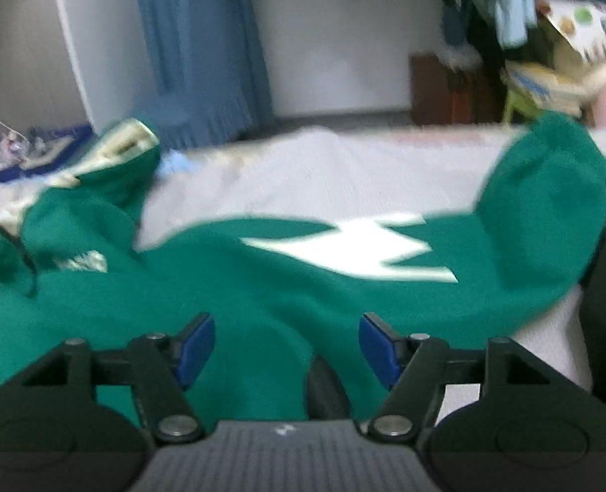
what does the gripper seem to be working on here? it looks like it's handling a piece of clothing, maybe to fold or straighten it.
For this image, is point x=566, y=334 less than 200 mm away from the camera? no
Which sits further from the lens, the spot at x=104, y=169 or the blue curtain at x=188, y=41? the blue curtain
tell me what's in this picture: a black gripper with blue-tipped fingers is in front of a green and white garment spread on a pale grey sheet, with a blue curtain and some clutter behind.
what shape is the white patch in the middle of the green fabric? it's a jagged, zigzag shape with pointed ends.
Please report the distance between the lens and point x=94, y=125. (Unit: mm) 1218 mm
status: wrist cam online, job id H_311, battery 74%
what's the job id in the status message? the job id is H_311.
